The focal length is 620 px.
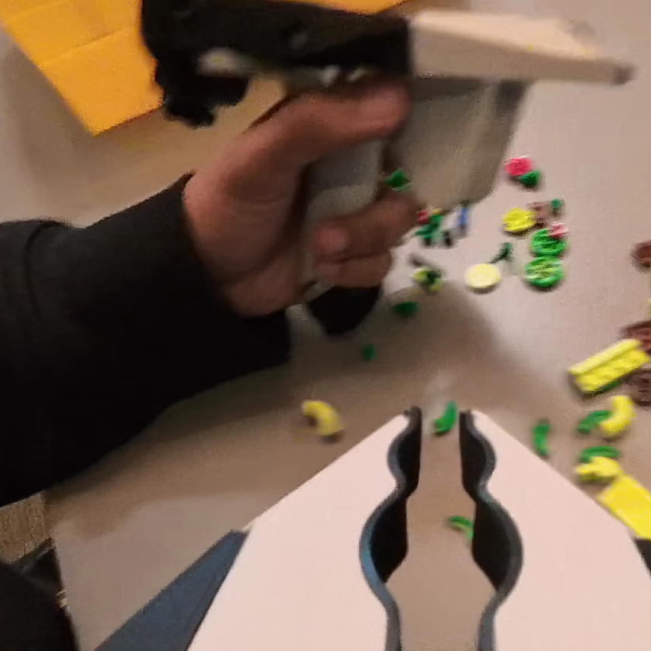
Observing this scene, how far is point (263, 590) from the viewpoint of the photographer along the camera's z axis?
81 millimetres

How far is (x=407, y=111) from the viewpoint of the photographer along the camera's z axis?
238mm

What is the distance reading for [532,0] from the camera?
0.468 metres

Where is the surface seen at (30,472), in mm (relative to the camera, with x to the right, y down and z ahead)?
(-130, 71, 301)

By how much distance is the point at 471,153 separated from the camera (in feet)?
0.751

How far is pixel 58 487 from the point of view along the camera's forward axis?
12.38 inches

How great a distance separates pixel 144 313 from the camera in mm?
285

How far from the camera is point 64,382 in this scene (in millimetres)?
290

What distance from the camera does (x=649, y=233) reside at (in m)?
0.313

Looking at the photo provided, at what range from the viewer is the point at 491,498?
0.313 feet
